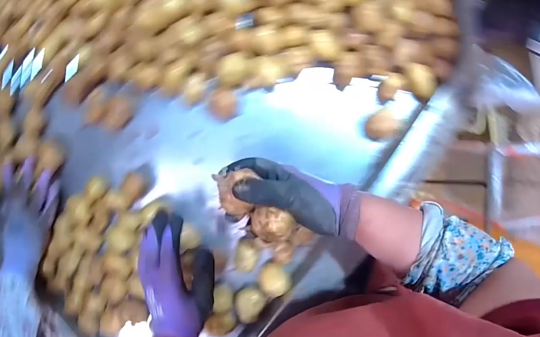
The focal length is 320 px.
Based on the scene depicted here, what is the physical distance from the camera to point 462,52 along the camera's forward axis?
1.322 ft

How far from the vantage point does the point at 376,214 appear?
0.992ft

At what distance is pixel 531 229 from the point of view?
76.1 cm

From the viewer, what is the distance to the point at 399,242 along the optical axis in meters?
0.291

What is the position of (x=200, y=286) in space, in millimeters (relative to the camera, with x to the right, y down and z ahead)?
(-84, 134, 349)

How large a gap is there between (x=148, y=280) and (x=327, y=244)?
0.239m

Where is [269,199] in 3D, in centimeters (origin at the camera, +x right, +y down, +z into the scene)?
(0.0, 2.9, 30.7)

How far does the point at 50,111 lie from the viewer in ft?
1.373

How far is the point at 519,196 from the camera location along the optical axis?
0.820m

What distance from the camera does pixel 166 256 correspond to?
34.0 cm

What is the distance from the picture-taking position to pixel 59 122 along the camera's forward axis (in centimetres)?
41.3

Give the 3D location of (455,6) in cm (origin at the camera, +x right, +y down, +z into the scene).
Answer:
(27.8, -27.3, 40.3)

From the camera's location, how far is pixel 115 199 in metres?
0.425
